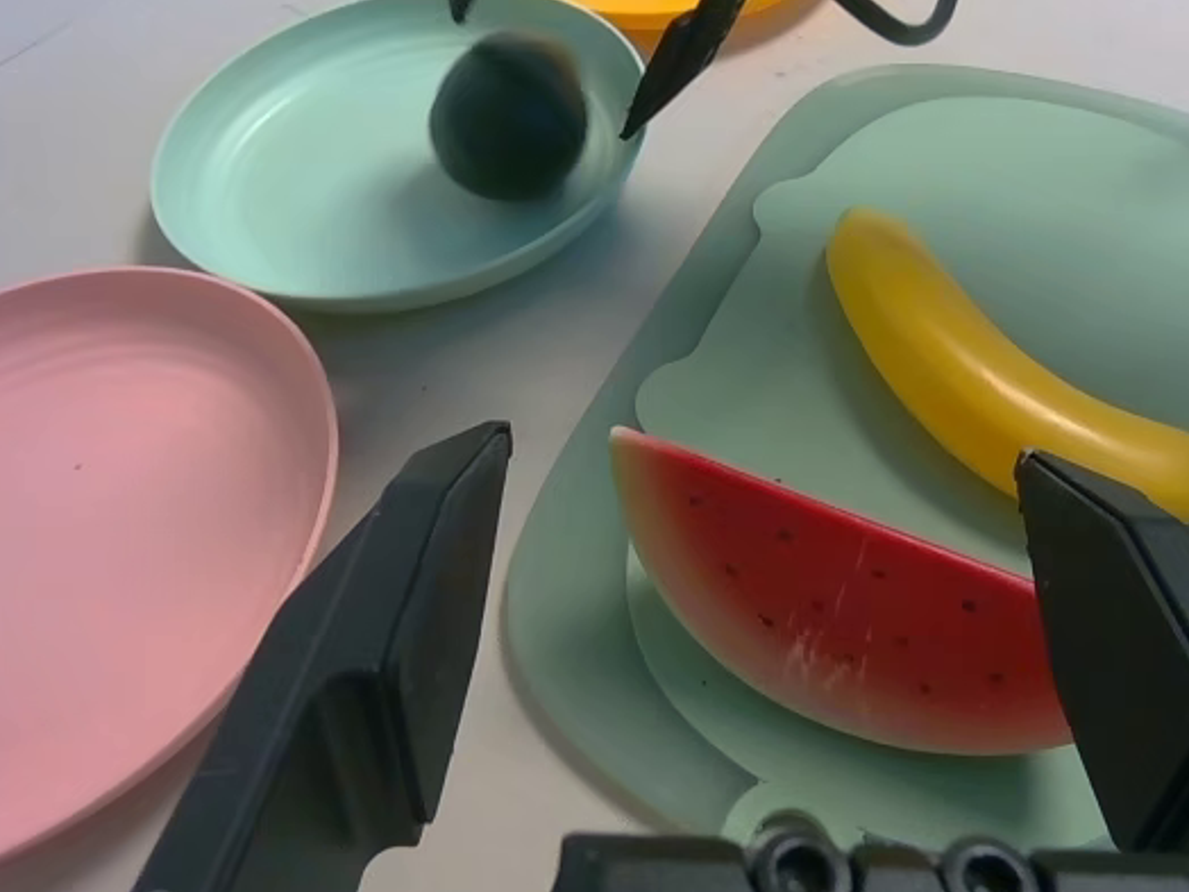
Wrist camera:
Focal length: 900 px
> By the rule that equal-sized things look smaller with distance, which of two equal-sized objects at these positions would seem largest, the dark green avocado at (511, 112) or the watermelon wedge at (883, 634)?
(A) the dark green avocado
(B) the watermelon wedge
(B) the watermelon wedge
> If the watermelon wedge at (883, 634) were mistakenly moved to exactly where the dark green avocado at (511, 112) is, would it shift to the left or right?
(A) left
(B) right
(A) left
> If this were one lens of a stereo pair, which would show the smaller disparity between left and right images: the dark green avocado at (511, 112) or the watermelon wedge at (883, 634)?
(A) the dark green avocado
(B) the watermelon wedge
(A) the dark green avocado
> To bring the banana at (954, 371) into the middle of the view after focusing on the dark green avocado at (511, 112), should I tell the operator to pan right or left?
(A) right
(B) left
(A) right
